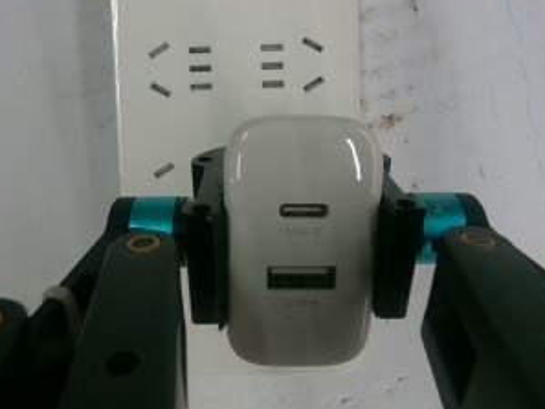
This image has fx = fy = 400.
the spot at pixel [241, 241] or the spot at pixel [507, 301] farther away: The spot at pixel [241, 241].
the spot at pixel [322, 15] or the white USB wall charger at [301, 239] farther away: The spot at pixel [322, 15].
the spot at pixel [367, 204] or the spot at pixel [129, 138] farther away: The spot at pixel [129, 138].
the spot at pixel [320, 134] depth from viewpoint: 90 millimeters.
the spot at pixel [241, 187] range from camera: 90 millimeters.
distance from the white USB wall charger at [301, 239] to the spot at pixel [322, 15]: 87 millimeters.
